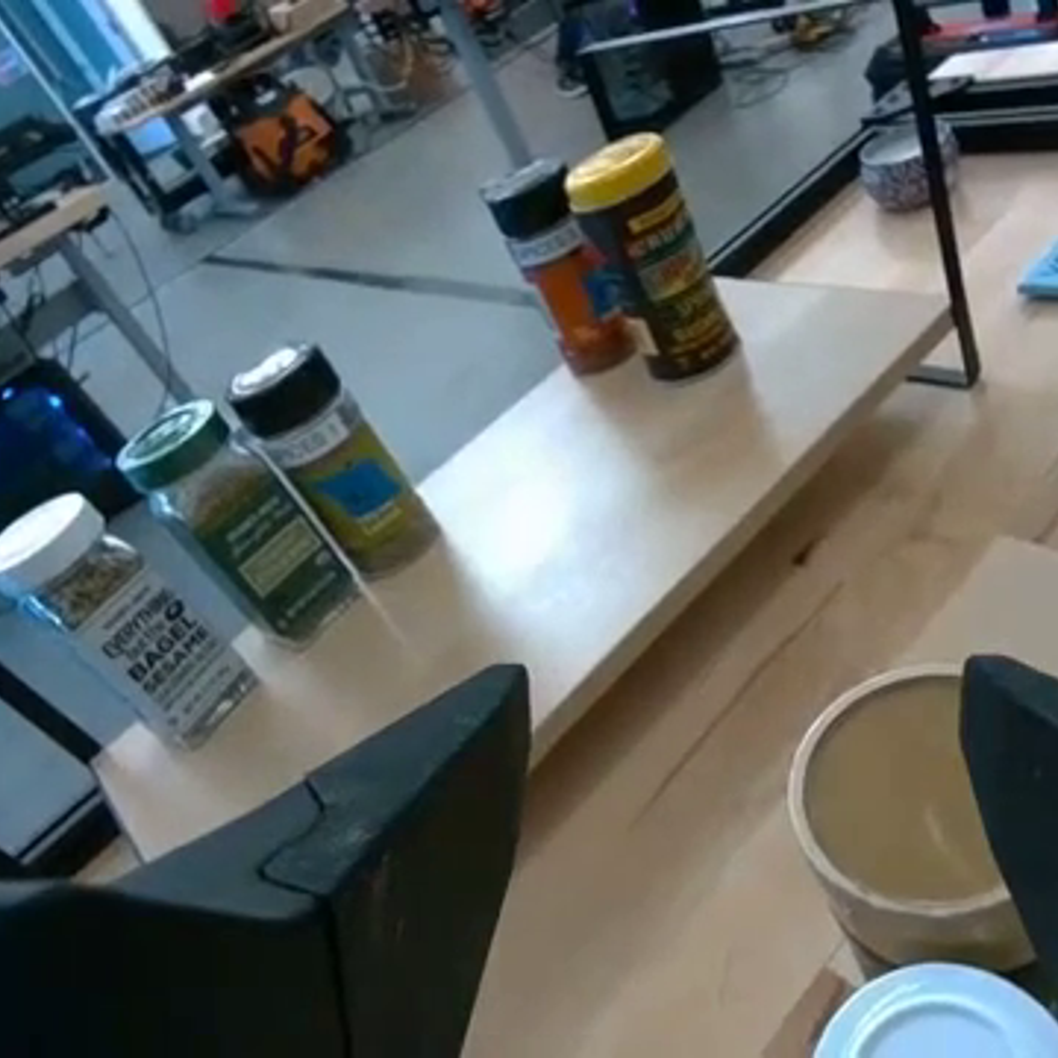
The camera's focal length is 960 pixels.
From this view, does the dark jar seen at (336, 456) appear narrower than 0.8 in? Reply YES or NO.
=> NO
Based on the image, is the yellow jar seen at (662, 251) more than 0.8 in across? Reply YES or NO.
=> YES
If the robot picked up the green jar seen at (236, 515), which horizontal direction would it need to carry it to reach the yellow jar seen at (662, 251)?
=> right
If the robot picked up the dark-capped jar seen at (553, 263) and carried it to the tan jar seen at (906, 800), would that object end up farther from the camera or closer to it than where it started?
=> closer
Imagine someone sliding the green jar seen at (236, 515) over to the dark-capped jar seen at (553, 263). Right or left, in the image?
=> right
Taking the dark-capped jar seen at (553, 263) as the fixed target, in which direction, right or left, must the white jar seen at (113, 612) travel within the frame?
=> right
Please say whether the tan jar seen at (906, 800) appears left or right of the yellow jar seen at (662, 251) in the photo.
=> right
